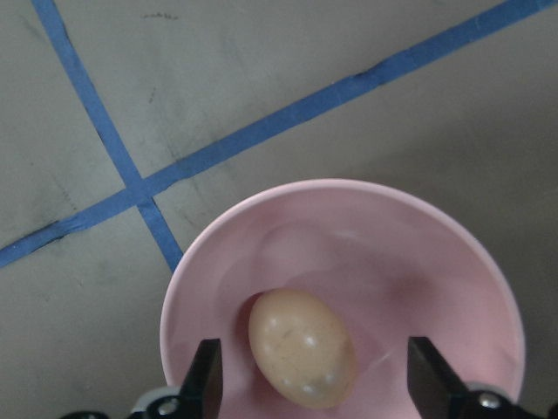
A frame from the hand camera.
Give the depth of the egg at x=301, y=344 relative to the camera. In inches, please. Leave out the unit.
6.7
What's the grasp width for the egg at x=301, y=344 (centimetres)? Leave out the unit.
5.6
